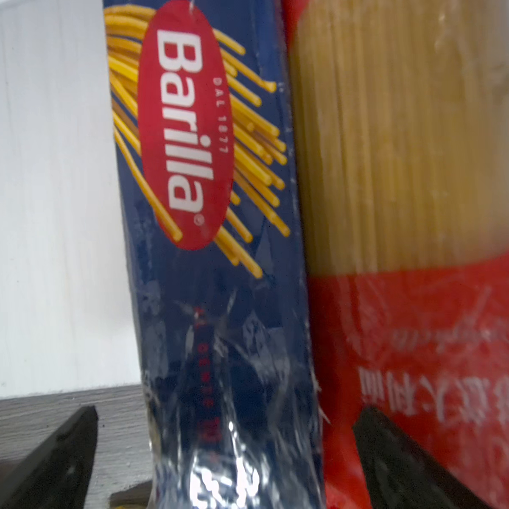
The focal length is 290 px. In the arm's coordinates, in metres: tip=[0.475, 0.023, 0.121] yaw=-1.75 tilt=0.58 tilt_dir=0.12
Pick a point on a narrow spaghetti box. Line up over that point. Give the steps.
Narrow spaghetti box: at (198, 71)
Spot straight below the gripper: (226, 420)
Error right in the picture ≈ -0.008 m
Error up in the picture ≈ 0.111 m
Picture right, in the arm's axes = (cos(yaw), sin(yaw)) = (cos(-1.75), sin(-1.75)) = (-0.178, -0.984)
Picture up, in the arm's axes = (-sin(yaw), cos(yaw)) = (0.984, -0.178)
Move = error right × picture right + error up × picture up = -0.008 × (-0.178, -0.984) + 0.111 × (0.984, -0.178) = (0.111, -0.012) m
Goal = tip + move = (0.475, 0.023) + (0.111, -0.012) = (0.586, 0.011) m
Distance to move = √(0.111² + (-0.012)²) = 0.112 m
Lined up before moving (within 0.02 m)? 0.112 ≥ 0.02, so no
